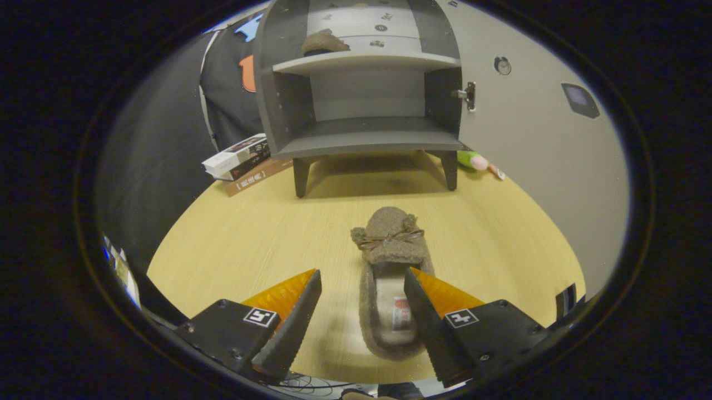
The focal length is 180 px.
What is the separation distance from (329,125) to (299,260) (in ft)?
1.198

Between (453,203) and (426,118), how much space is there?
11.70 inches

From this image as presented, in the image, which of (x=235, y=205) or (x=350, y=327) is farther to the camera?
(x=235, y=205)

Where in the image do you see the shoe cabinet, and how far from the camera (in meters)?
(364, 84), 0.396 meters

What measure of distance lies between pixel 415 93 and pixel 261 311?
0.585 metres

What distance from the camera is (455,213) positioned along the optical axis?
304 mm

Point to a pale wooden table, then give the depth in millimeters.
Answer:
[250, 233], 309 millimeters

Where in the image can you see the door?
(528, 127)

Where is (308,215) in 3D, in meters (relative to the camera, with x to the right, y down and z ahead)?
(-0.101, 0.019, 0.339)

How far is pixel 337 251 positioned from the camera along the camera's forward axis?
0.858ft

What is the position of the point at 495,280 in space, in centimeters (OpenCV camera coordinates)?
(18.6, 11.6, 18.2)

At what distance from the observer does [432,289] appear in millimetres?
107

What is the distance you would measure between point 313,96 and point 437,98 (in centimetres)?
34.0

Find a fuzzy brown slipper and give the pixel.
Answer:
(391,266)

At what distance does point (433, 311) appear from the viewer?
8.0 centimetres

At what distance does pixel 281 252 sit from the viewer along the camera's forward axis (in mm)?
268

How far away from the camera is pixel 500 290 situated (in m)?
0.167

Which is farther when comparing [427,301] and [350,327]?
[350,327]

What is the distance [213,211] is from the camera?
0.382 m

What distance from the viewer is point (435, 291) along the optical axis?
103 mm

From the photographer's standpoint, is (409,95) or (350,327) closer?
(350,327)
